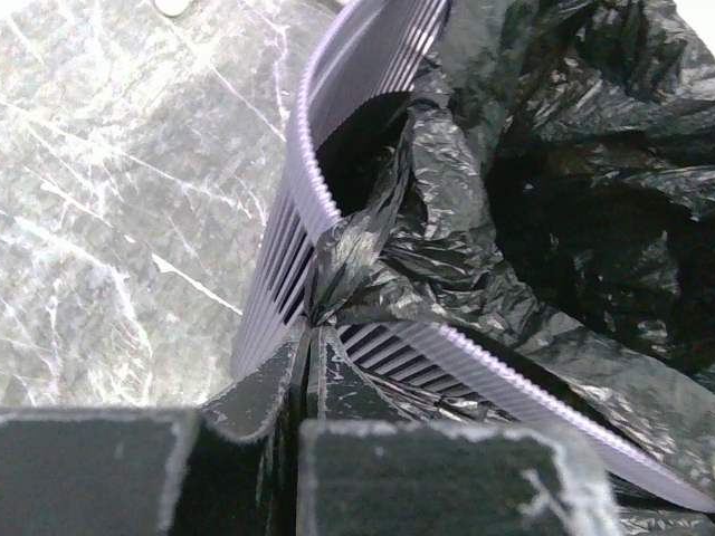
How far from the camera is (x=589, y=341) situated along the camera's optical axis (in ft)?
0.52

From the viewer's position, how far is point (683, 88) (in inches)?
9.88

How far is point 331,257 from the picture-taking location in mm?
134

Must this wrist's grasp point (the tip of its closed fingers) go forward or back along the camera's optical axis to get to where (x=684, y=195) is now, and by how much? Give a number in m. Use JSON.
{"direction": "forward", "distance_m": 0.121}

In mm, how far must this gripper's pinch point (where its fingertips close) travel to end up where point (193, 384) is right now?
277

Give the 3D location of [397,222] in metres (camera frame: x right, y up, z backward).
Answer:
(0.011, 0.013, -0.142)

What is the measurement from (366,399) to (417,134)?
0.317ft

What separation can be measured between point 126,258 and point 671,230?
400mm

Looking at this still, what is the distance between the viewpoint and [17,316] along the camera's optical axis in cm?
35.7

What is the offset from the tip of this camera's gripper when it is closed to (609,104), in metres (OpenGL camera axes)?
(0.150, 0.107, -0.119)

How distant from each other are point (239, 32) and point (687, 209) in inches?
20.16

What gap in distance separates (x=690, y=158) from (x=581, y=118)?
61 millimetres

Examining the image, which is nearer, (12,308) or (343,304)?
(343,304)

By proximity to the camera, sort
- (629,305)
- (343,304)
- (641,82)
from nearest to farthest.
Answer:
(343,304)
(641,82)
(629,305)

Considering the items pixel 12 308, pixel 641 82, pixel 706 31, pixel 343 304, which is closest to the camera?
pixel 343 304

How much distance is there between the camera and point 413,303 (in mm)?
135

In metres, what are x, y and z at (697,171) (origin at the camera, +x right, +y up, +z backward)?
(0.183, 0.052, -0.266)

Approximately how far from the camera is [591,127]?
275mm

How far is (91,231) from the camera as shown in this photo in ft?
1.33

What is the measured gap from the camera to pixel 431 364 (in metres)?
0.16

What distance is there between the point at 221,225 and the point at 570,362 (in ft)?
1.22

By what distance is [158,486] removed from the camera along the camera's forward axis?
3.0 cm

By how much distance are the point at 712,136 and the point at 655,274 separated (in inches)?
3.08

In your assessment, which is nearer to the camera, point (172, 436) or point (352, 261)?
point (172, 436)

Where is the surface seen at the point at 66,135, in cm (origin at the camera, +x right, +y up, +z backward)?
(-27.2, 12.4, -43.5)

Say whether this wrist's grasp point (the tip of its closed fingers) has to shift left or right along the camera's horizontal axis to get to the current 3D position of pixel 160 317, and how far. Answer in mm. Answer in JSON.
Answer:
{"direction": "left", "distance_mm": 153}

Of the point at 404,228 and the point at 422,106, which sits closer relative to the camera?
the point at 404,228
